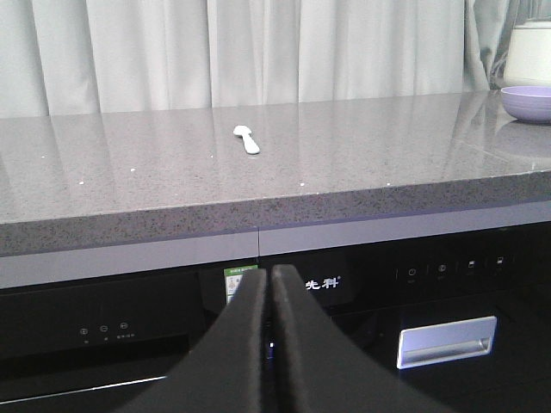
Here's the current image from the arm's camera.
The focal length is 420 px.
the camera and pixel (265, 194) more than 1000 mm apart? No.
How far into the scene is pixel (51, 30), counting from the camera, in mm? I'd say 984 mm.
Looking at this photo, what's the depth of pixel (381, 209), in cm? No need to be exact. Around 56 cm.
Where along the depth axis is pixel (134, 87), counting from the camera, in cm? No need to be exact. Depth: 107 cm.
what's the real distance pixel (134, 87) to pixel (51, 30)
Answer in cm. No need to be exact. Somewhere around 21 cm.
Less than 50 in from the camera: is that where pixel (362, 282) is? Yes.
